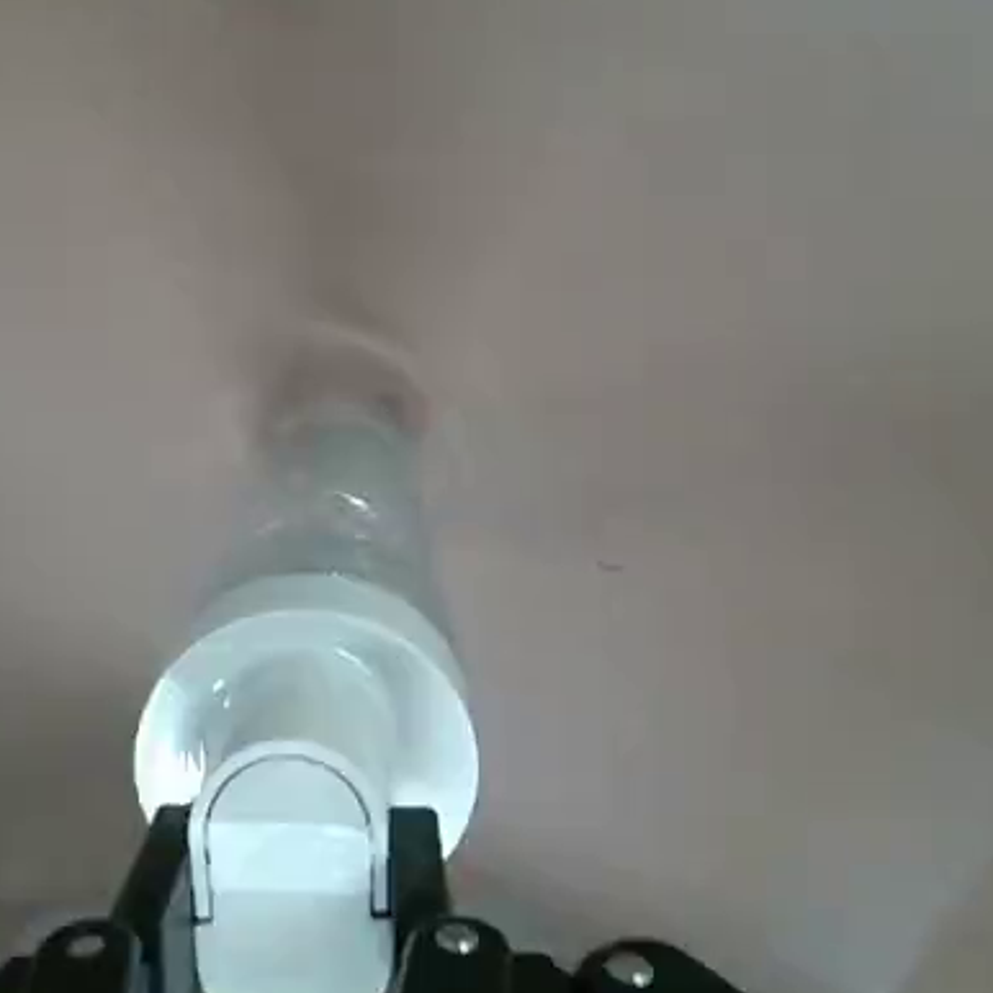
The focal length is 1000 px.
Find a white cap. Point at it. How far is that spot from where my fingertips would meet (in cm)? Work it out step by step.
Where the fingertips would meet: at (303, 847), depth ≈ 15.6 cm
White cap: at (307, 719), depth ≈ 14.7 cm
Ahead = object depth − fingertip depth = 14.7 − 15.6 = -0.9 cm
Right of the fingertips ≈ 0.1 cm
Down from the fingertips ≈ -2.2 cm
Straight-line distance = √(ahead² + right² + down²) = √((-0.9)² + 0.1² + (-2.2)²) = 2.4 cm
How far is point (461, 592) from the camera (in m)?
0.417
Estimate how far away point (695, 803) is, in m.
0.441
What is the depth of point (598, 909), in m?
0.455
